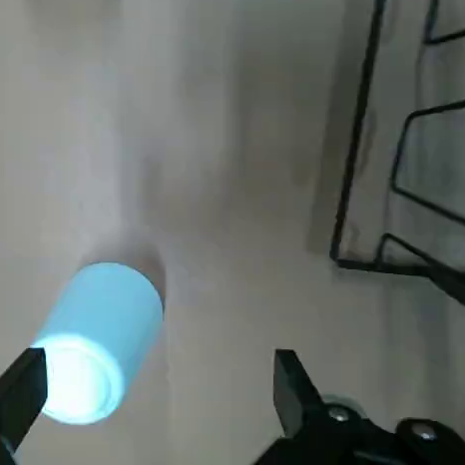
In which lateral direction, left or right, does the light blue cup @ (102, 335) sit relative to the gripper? left
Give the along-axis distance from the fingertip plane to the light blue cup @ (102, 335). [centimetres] 4.2 centimetres
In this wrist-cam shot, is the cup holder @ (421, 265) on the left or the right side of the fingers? right
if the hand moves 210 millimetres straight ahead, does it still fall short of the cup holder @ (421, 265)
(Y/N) N
